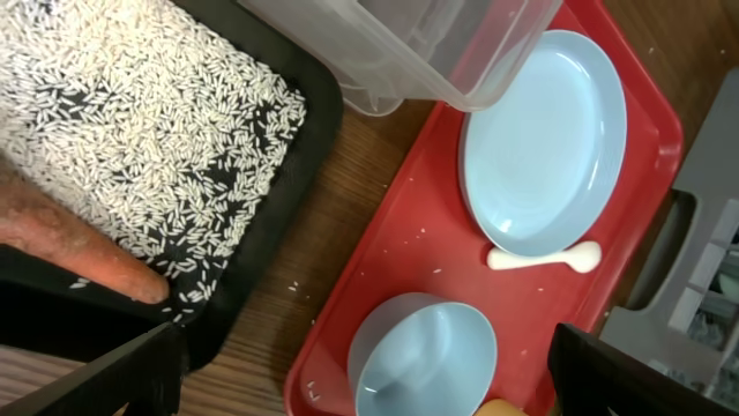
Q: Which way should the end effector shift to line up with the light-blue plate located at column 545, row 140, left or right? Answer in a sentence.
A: To reach the light-blue plate located at column 545, row 140, the hand has to go right.
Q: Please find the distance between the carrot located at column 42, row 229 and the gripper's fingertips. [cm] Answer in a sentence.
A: The carrot located at column 42, row 229 sits 17.8 cm from the gripper's fingertips.
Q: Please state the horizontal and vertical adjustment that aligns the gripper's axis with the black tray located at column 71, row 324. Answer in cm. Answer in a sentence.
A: The in-plane displacement from the gripper axis to the black tray located at column 71, row 324 amounts to 16.0 cm to the left and 7.0 cm down.
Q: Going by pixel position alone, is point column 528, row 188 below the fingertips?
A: No.
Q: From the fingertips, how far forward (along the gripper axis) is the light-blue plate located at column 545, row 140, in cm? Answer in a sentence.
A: In the pointing direction, the distance still to close between the jaws and the light-blue plate located at column 545, row 140 is 24.8 cm.
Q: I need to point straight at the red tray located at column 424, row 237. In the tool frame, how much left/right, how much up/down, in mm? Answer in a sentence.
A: The alignment correction needed for the red tray located at column 424, row 237 in the gripper's frame is 43 mm to the right and 77 mm down.
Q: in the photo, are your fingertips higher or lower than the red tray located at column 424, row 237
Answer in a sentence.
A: In the photo, the fingertips appear lower than the red tray located at column 424, row 237.
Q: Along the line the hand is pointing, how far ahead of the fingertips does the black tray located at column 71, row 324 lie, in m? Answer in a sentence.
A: The black tray located at column 71, row 324 lies ahead of the gripper tips, along the gripper axis, by 0.080 m.
